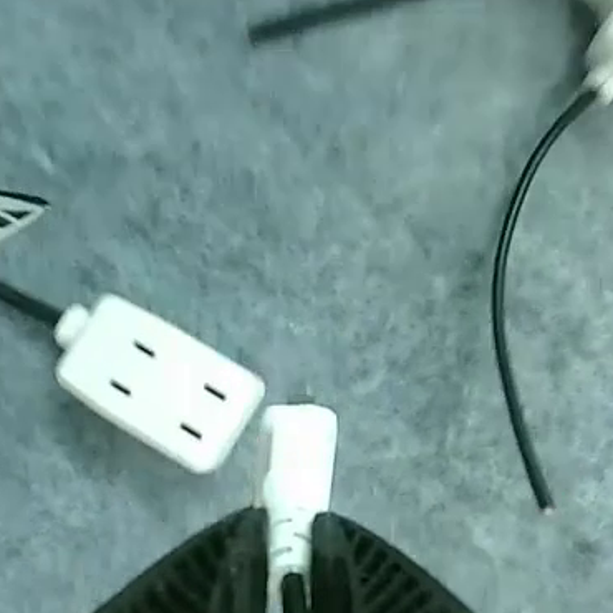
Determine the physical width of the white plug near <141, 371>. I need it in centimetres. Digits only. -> 2.9
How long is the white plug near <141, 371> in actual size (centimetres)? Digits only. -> 5.9
